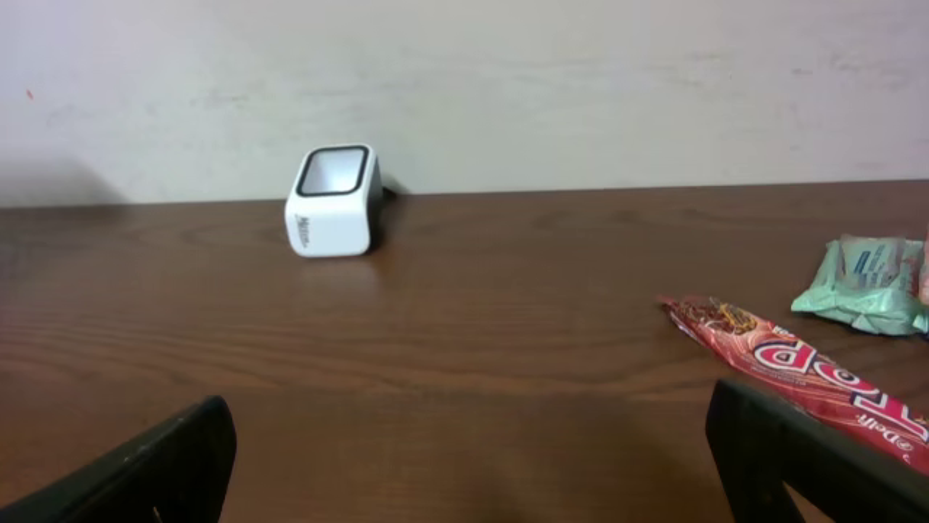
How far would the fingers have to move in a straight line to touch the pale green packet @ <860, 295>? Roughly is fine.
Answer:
37 centimeters, roughly.
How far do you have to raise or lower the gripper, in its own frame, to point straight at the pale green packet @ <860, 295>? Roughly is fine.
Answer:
Move 9 centimeters down.
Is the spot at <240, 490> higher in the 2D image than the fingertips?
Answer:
No.
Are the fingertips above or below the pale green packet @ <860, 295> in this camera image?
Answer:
In the camera image, the fingertips are below the pale green packet @ <860, 295>.
